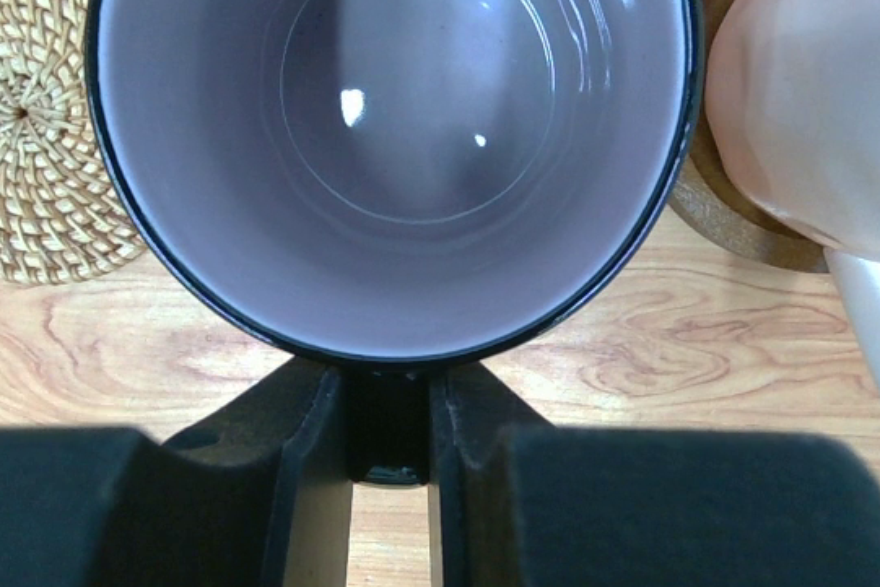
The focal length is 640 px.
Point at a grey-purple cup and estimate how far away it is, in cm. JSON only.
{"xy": [391, 82], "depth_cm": 12.4}
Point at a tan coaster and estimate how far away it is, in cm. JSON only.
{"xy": [8, 187], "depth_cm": 18.7}
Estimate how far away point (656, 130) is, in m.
0.092
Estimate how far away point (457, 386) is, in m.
0.095
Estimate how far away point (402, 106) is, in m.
0.125
